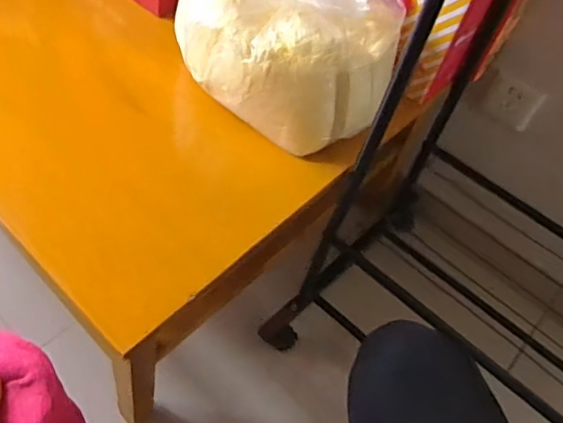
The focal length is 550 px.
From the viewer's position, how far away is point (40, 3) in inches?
35.16

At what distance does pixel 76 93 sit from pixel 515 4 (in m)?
0.655

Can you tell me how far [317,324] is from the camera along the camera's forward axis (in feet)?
3.405

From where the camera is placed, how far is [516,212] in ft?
3.163

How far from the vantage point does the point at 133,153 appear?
69.5 cm

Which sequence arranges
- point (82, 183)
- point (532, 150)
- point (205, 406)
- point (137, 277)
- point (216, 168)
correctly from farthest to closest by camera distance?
point (532, 150), point (205, 406), point (216, 168), point (82, 183), point (137, 277)

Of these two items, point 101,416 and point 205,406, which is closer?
point 101,416

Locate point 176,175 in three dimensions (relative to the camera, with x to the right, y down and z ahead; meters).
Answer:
(-0.136, -0.046, 0.688)

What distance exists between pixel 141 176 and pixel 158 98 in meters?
0.162

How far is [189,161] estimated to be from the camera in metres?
0.709

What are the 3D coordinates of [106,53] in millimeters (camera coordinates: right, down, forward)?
(-281, -252, 840)

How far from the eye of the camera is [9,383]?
0.414m

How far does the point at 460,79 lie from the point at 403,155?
16.8 centimetres

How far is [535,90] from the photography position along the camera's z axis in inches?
39.70

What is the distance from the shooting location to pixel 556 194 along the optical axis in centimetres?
108.2

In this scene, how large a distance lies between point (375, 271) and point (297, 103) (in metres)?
0.294

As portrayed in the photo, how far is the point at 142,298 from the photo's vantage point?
1.876 feet

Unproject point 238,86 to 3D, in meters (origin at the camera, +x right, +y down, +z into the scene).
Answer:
(-0.060, -0.164, 0.712)

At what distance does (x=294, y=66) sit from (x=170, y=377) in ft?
1.849

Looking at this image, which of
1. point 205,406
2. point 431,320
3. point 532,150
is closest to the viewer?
point 431,320

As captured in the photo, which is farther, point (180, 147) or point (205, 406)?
point (205, 406)

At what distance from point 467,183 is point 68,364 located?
725 millimetres

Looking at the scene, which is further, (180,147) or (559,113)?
(559,113)
